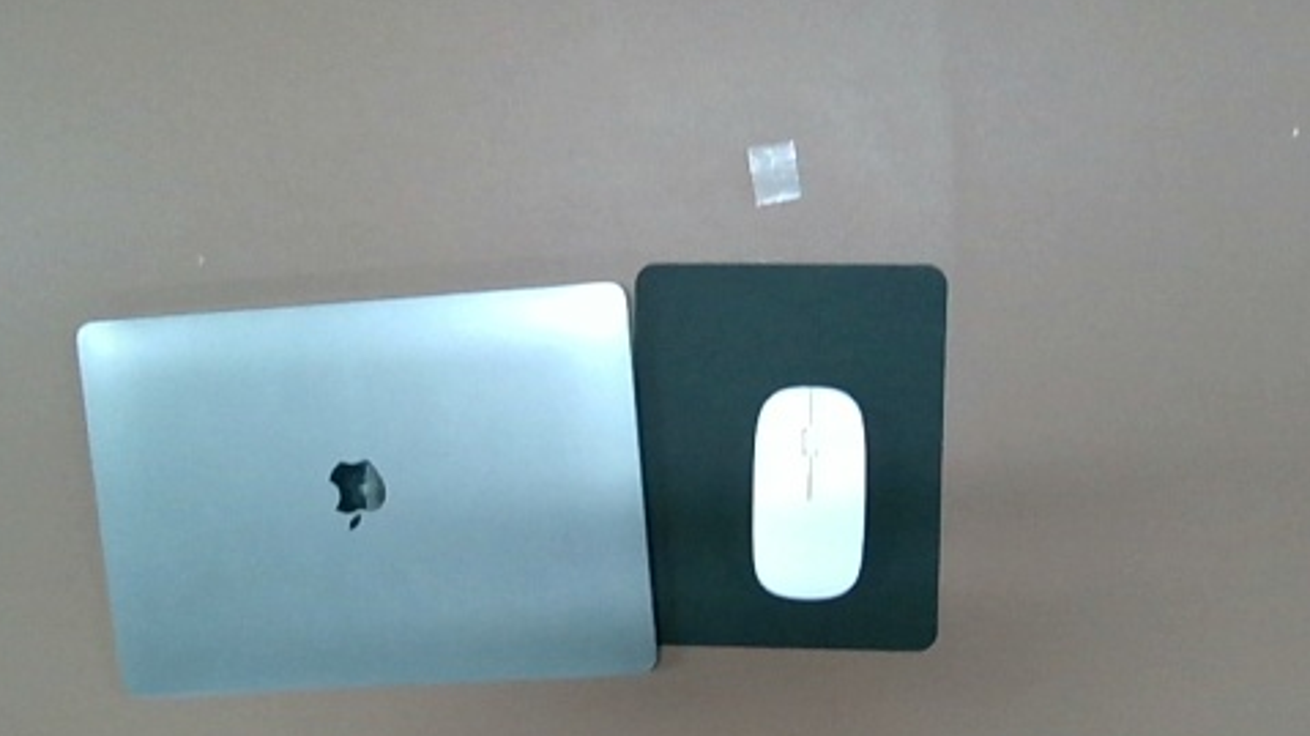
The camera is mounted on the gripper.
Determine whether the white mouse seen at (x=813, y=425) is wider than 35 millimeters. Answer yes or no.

yes

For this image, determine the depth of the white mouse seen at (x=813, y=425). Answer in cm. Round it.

The camera is 55 centimeters from the white mouse seen at (x=813, y=425).

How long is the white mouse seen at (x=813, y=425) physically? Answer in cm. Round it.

Best guess, 11 centimeters.

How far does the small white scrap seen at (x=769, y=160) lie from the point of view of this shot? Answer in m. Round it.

Somewhere near 0.55 meters.

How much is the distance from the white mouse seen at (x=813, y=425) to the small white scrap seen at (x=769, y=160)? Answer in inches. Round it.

~5 inches

